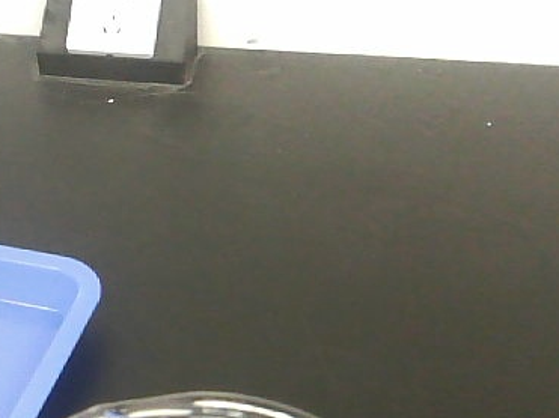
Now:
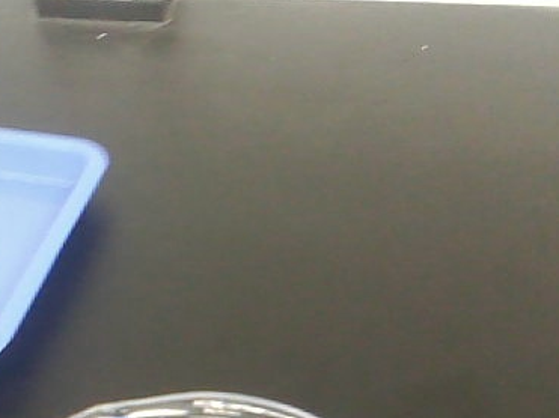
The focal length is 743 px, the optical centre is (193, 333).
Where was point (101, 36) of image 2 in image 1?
[109, 103]
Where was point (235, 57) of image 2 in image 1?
[264, 134]
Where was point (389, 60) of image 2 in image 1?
[446, 141]
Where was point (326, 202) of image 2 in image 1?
[374, 343]
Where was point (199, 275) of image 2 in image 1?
out of view
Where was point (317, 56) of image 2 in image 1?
[360, 133]
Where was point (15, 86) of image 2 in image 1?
[6, 168]
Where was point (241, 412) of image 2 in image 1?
moved
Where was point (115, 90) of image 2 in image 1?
[122, 176]
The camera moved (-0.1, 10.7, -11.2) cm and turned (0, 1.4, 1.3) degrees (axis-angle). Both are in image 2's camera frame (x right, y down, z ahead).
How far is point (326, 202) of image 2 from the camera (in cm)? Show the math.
In image 1: (374, 343)
Lens distortion: small
Corrected for the turn = (374, 343) rotated by (0, -1.4, -1.3) degrees = (355, 339)
Parallax in y = 339 − 202 = 137 px
Pixels from centre = 339 − 333 = 6 px
Depth = (focal length × move down − pixels from centre × move ahead) ÷ parallax = (743 × 10.7 − 6 × (-11.2)) ÷ 137 = (7950.1 − (-67.2)) ÷ 137 = 8017.3 ÷ 137 = 58.5 cm
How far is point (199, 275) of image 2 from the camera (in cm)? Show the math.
In image 1: out of view, so can't triangulate
Depth ≈ 52.5 cm
